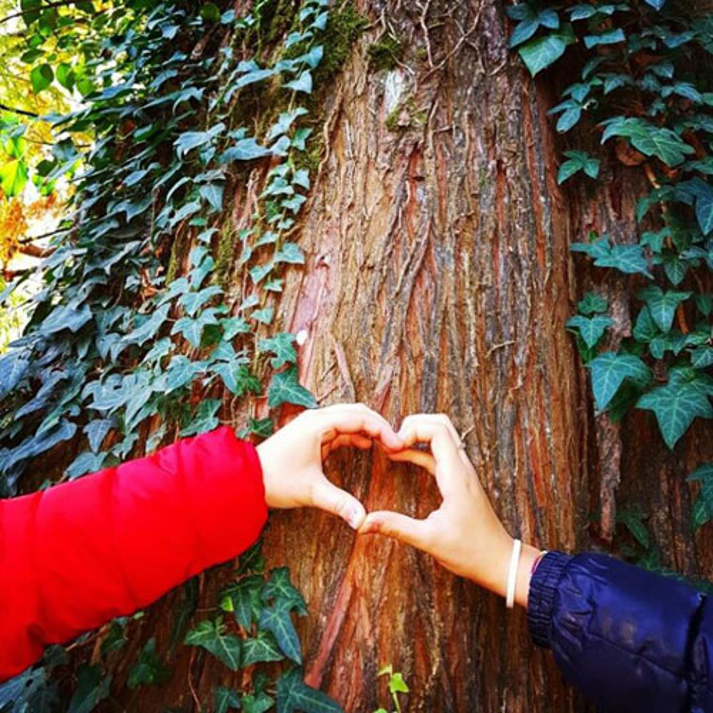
Question: Range to the white beaded bracelet? Answer in cm.
Answer: 72.1 cm

Question: Can you estimate how long the white beaded bracelet is? Answer in cm.
Answer: 5.3 cm

Question: How long would the ivy leaf at column 649, row 139 be if I held it up to a ruler? Answer in cm.
Answer: 8.8 cm

Question: Please tell me the depth of the ivy leaf at column 649, row 139 as seen from the camera. Answer in cm.
Answer: 88.6 cm

